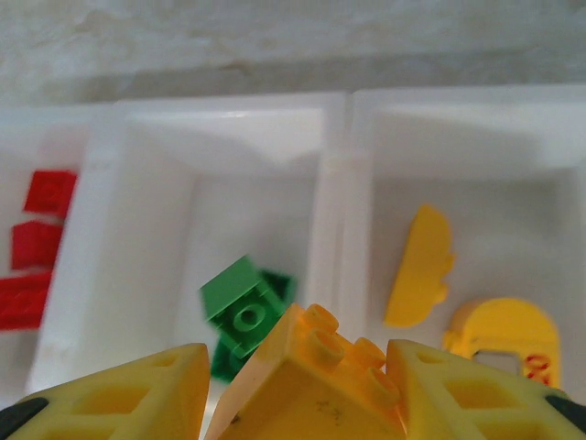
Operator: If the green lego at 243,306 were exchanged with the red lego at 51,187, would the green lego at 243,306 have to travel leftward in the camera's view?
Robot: yes
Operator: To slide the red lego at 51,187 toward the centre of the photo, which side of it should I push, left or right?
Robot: left
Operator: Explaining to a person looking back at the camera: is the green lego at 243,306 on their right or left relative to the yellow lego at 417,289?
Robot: right
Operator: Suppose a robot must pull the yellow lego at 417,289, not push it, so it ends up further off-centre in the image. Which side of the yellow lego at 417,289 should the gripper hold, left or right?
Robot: right
